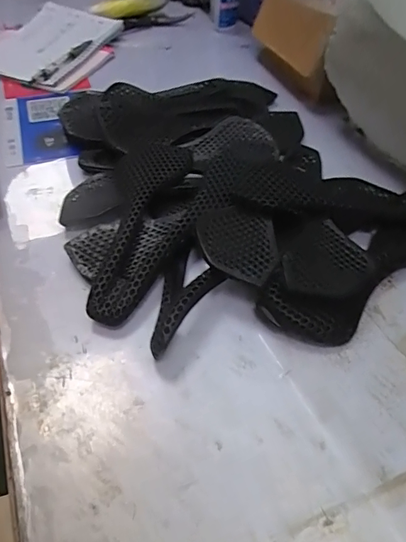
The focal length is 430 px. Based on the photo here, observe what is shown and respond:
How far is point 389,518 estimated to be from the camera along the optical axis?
0.890ft

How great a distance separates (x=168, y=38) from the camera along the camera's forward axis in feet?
2.41

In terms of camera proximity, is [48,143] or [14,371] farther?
[48,143]

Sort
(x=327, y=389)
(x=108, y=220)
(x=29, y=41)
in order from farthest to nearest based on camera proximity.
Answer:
(x=29, y=41), (x=108, y=220), (x=327, y=389)

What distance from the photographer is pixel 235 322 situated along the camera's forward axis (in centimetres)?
36.5

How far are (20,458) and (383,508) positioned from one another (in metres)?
0.24

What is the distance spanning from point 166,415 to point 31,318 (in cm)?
14.7

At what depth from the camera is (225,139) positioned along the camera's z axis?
51.0cm

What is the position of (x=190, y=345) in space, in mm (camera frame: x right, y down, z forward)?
(-10, 62, 351)

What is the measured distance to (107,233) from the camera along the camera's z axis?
1.329 ft

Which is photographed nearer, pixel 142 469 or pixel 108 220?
pixel 142 469

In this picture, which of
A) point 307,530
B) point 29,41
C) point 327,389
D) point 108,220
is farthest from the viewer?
point 29,41

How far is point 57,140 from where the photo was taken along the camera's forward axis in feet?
1.75

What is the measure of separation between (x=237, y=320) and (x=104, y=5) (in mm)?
612

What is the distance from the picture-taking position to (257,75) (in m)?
0.68

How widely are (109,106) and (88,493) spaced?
38.6 centimetres

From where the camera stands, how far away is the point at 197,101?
1.862 feet

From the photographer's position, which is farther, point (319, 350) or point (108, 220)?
point (108, 220)

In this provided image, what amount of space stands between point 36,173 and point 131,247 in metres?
0.18

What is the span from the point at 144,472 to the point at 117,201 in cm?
25.5

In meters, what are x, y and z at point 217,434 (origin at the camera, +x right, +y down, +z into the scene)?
(0.011, 0.117, 0.304)

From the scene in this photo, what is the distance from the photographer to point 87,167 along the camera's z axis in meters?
0.48

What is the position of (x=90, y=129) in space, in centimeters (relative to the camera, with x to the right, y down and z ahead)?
(-13.5, -16.9, 51.6)
